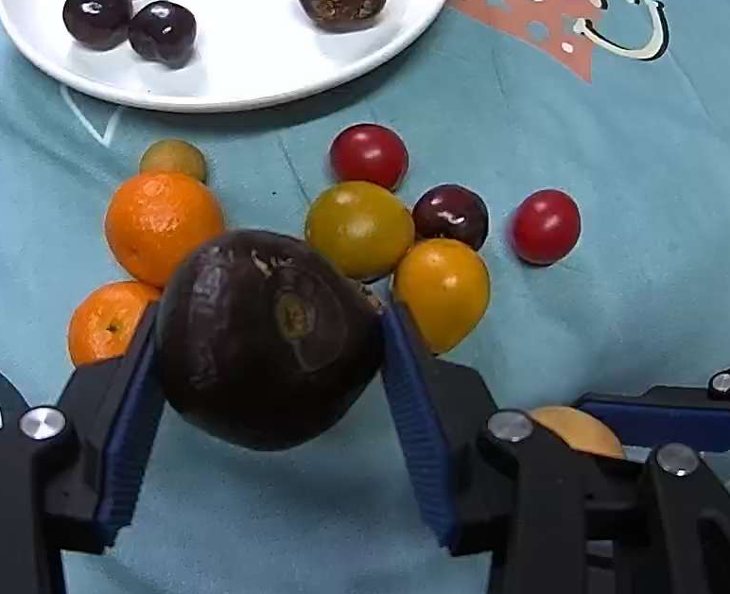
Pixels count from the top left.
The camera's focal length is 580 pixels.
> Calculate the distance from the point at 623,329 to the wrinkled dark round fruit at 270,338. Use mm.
approx. 196 millimetres
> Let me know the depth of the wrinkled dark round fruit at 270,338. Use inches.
approx. 4 inches
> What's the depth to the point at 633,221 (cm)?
approx. 26 centimetres
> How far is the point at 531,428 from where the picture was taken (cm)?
approx. 9 centimetres
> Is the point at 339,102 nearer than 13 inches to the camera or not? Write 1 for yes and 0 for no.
1
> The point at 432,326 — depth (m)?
approx. 0.21 metres
